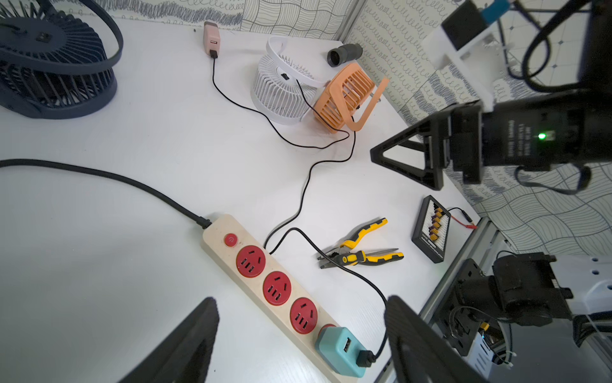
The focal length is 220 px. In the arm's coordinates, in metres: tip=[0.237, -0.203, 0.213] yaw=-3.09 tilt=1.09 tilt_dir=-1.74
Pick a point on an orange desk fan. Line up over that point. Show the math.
Orange desk fan: at (347, 91)
Going straight down, the gripper lands at: (236, 327)
Error right in the image ~ 0.142 m
Error up in the image ~ 0.369 m
Image right, in the arm's axes = (cos(yaw), sin(yaw)) = (cos(-3.09), sin(-3.09)) = (-0.999, -0.052)
Image up, in the arm's axes = (-sin(yaw), cos(yaw)) = (0.052, -0.999)
Move = error right * image right + error up * image up = 0.142 * (-0.999, -0.052) + 0.369 * (0.052, -0.999) = (-0.123, -0.376) m
New position = tip + move = (0.237, -0.203) + (-0.123, -0.376) = (0.114, -0.579) m
Length of the move = sqrt((-0.123)**2 + (-0.376)**2) = 0.396 m
Lined up to begin with (within 0.02 m)? 0.396 >= 0.02, so no
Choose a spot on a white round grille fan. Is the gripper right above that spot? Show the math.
White round grille fan: at (275, 91)
Going straight down, the gripper lands at: (236, 327)
Error right in the image ~ 0.008 m
Error up in the image ~ 0.358 m
Image right, in the arm's axes = (cos(yaw), sin(yaw)) = (cos(-3.09), sin(-3.09)) = (-0.999, -0.052)
Image up, in the arm's axes = (-sin(yaw), cos(yaw)) = (0.052, -0.999)
Move = error right * image right + error up * image up = 0.008 * (-0.999, -0.052) + 0.358 * (0.052, -0.999) = (0.011, -0.358) m
New position = tip + move = (0.237, -0.203) + (0.011, -0.358) = (0.248, -0.561) m
Length of the move = sqrt(0.011**2 + (-0.358)**2) = 0.358 m
Lined up (within 0.02 m)? 0.358 >= 0.02, so no
